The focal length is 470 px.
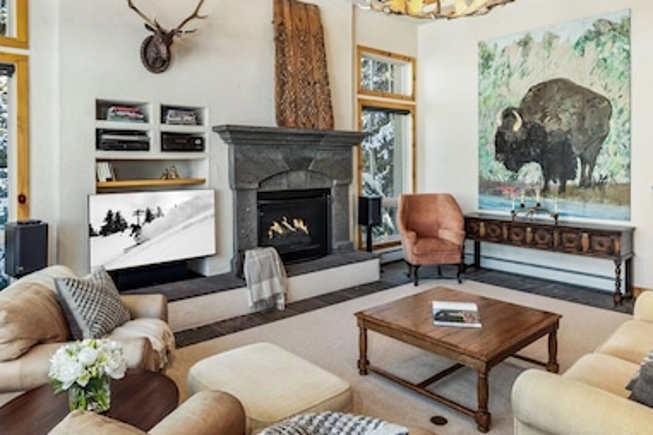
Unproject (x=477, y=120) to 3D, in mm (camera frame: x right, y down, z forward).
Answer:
(2128, -1389, 6447)

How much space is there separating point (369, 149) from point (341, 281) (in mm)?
2164

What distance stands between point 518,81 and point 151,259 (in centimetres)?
490

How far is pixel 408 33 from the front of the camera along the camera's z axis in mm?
6917

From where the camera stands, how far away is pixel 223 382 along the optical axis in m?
2.48

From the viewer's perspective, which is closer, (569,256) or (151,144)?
(151,144)

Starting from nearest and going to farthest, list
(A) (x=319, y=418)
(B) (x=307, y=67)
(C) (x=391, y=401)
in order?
(A) (x=319, y=418) → (C) (x=391, y=401) → (B) (x=307, y=67)

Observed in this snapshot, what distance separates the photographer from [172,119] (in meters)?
4.72

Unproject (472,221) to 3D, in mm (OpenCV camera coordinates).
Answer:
(1935, 25, 6224)

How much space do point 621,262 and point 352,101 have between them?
12.1ft

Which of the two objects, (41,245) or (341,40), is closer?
(41,245)

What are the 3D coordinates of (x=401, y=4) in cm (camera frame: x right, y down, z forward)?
(57, -161, 334)

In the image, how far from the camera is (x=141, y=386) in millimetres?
2345

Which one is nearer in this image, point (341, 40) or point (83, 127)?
point (83, 127)

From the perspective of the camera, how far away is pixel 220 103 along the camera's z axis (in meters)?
5.05

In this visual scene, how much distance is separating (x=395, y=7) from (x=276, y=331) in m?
2.94

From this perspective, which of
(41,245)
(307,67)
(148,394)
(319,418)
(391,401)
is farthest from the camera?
(307,67)

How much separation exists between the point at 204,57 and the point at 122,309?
291cm

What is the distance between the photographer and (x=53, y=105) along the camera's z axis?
4080 mm

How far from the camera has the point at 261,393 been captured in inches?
92.3

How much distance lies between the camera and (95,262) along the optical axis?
430cm

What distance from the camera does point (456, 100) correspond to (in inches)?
262

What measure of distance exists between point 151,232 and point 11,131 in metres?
1.46
